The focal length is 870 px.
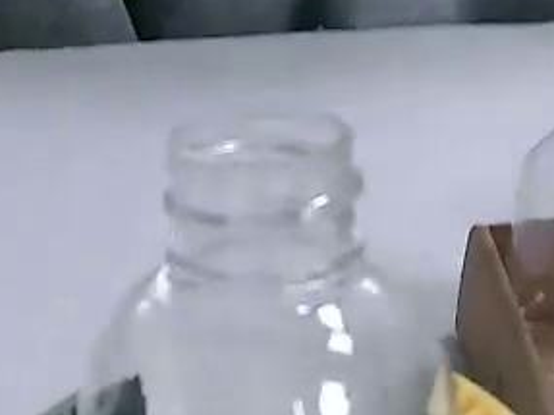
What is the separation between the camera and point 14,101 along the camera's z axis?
0.423 m

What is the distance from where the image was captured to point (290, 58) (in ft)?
1.452

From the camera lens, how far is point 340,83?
426 millimetres

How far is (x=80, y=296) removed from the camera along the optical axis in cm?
32.5

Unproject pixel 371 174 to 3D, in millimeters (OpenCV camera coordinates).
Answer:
(41, -14, 380)

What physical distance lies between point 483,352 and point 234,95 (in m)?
0.187

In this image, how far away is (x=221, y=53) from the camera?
0.446m

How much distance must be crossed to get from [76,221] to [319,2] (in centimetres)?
22.6

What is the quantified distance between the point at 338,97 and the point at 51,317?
0.178 m

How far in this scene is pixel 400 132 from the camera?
396mm

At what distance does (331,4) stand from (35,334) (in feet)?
0.928

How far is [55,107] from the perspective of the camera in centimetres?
41.6

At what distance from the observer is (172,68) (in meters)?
0.436

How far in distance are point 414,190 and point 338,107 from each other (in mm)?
67

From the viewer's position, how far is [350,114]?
1.340ft

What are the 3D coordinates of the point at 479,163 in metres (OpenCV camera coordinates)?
(0.086, -0.019, 0.376)

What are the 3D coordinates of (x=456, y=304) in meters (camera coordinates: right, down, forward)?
(0.065, 0.035, 0.320)

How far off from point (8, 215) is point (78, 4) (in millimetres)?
182
